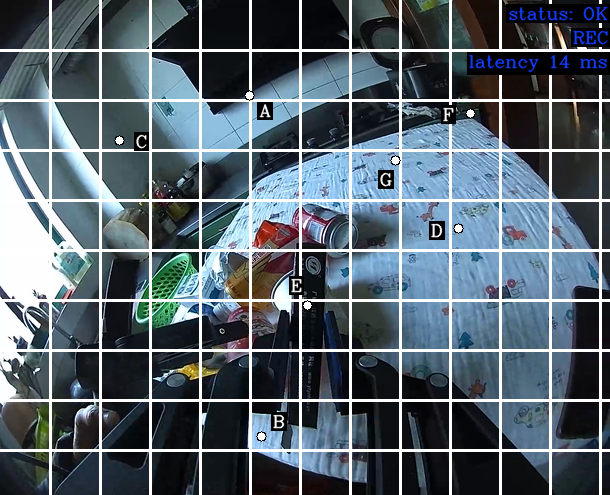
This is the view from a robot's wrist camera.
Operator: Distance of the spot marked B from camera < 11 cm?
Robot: No
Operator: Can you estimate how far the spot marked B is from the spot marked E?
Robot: About 21.0 cm
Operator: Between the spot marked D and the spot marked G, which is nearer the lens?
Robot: The spot marked D
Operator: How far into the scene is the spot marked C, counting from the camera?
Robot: About 102.6 cm
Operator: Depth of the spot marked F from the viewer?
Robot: About 65.5 cm
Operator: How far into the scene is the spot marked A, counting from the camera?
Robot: About 106.6 cm
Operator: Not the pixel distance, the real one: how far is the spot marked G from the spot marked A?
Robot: About 104.8 cm
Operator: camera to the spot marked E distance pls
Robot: About 11.4 cm
